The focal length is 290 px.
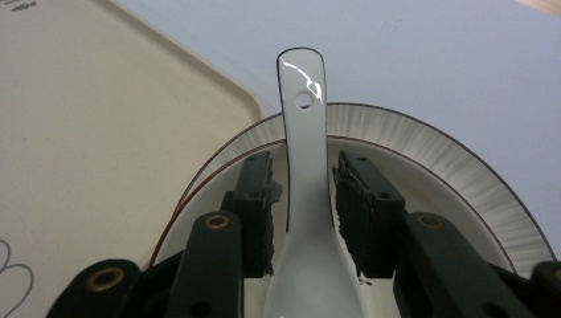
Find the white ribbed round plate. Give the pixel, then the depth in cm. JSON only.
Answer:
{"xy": [409, 142], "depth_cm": 17.1}

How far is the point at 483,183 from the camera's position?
0.154m

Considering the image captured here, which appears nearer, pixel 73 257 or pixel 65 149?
pixel 73 257

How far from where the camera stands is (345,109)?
0.170 m

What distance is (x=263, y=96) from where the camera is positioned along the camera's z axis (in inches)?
8.35

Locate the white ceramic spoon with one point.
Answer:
[304, 199]

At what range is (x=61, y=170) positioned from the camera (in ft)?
0.594

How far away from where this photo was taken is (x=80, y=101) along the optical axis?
205mm

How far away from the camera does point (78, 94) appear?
0.207 metres

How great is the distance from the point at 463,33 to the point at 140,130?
27.0 cm

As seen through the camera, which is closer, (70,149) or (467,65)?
(70,149)

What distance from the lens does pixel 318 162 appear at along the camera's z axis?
0.090 meters

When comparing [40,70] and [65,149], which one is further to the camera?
[40,70]

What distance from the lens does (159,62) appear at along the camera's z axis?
22.0 centimetres

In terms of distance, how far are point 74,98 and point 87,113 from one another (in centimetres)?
1.8

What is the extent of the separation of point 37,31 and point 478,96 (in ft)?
1.162

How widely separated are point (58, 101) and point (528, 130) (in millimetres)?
336

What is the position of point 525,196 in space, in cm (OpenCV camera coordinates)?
(15.7, 2.4, 18.2)

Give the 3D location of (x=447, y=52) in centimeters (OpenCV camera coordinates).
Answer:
(13.8, -8.7, 23.4)
